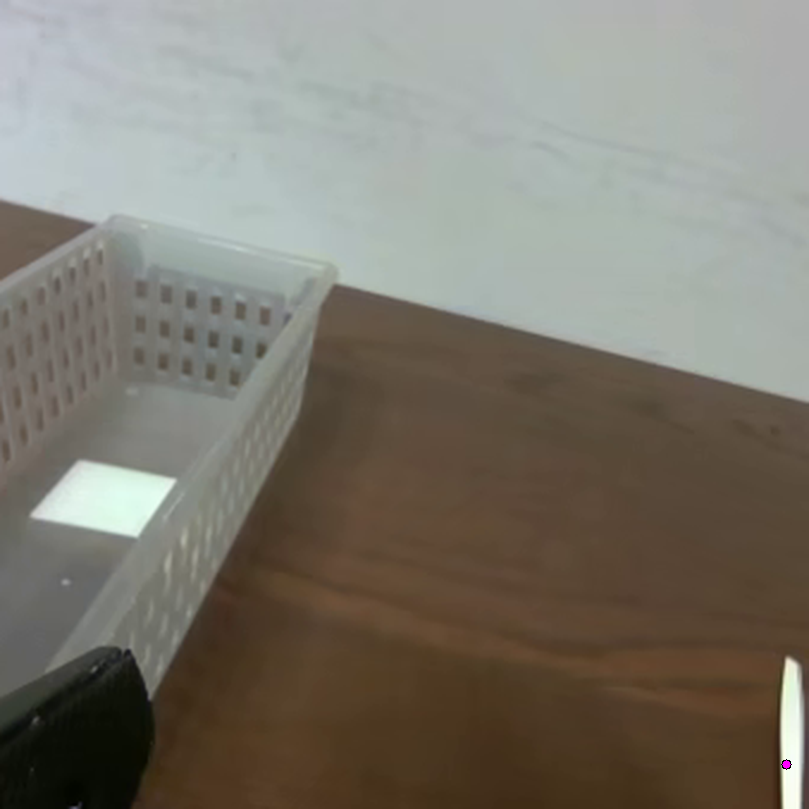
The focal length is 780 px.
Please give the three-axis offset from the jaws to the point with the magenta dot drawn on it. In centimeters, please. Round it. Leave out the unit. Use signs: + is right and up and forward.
12, -18, 16
